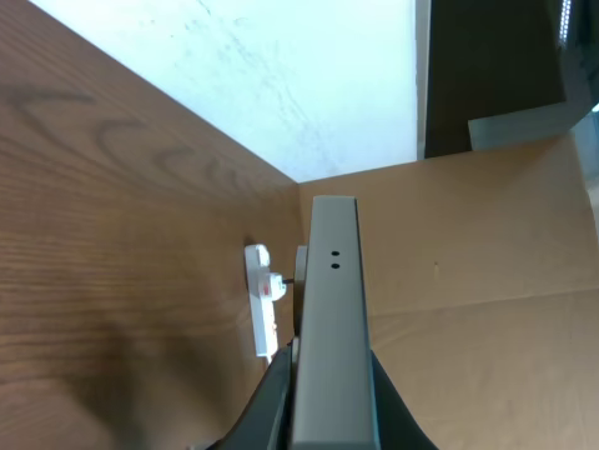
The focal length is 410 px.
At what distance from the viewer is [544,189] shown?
39.09 inches

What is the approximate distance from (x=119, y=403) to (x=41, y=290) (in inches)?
5.61

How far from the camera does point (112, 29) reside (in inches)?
17.61

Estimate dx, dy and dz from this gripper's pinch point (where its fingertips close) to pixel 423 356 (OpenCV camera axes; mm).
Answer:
(324, 319, 962)

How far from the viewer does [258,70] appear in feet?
1.83

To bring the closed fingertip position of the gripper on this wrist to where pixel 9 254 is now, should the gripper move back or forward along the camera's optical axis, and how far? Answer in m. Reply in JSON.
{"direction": "forward", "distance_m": 0.246}

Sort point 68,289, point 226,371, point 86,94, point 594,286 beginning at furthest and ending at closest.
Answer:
point 594,286
point 226,371
point 86,94
point 68,289

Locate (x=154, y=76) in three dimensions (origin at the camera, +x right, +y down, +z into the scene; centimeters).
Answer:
(-18.9, -19.3, 54.9)

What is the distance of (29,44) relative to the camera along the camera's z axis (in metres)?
0.39

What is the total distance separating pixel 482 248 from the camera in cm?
103.5

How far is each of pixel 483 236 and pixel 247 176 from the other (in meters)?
0.64

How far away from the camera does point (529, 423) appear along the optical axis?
0.96 metres

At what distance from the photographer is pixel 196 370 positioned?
563mm

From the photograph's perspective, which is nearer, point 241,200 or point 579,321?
point 241,200

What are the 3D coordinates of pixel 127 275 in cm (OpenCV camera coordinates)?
(-18.8, 5.6, 46.7)

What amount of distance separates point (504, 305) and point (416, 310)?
0.750ft

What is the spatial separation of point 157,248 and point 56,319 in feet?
0.55

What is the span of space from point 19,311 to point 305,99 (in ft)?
1.57

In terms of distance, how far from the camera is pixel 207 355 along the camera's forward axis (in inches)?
23.50

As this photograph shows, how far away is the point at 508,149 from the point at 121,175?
37.46 inches

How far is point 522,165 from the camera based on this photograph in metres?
1.02

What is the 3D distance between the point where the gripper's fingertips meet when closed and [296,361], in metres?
0.02

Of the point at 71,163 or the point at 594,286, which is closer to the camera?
the point at 71,163

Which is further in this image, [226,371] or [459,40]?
[459,40]

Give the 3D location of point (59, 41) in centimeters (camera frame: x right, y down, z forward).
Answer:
(-23.7, -18.1, 42.3)

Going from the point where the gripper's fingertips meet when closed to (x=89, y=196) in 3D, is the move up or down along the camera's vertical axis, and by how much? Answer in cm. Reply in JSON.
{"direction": "up", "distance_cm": 6.2}

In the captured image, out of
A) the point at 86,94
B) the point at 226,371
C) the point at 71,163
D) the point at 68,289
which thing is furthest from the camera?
the point at 226,371
